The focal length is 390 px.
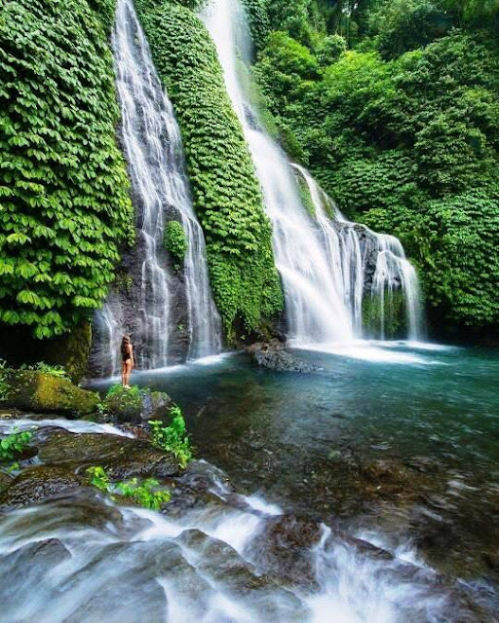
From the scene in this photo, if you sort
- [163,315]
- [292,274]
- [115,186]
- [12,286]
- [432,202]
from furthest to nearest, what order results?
[432,202], [292,274], [163,315], [115,186], [12,286]

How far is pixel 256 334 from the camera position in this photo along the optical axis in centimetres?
1056

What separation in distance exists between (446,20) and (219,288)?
17.2 m

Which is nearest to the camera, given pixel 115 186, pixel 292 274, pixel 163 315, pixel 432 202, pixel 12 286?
pixel 12 286

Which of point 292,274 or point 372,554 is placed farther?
point 292,274

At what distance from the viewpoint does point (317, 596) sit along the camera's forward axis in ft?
7.49

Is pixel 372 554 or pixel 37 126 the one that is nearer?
pixel 372 554

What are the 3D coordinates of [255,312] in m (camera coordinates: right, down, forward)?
(0.17, 0.04, 10.31)

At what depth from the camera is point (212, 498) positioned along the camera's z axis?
319 cm

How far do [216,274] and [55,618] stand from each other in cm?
817

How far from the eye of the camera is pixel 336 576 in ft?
8.04

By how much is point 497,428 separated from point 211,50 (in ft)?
47.2

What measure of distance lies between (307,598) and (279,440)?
2.47m

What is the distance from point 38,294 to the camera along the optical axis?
18.9 feet

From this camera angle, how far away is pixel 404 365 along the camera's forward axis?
9391 millimetres

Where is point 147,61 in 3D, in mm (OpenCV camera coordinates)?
(-3223, -7912, 12234)

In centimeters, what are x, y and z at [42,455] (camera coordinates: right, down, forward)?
(-187, 130, 350)

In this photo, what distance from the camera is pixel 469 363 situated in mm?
10180

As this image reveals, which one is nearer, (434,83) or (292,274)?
(292,274)

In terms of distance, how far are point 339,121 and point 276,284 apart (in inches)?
433

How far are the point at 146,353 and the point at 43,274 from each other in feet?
9.71

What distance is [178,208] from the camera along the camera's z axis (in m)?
9.41

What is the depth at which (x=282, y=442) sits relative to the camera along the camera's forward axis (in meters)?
4.66
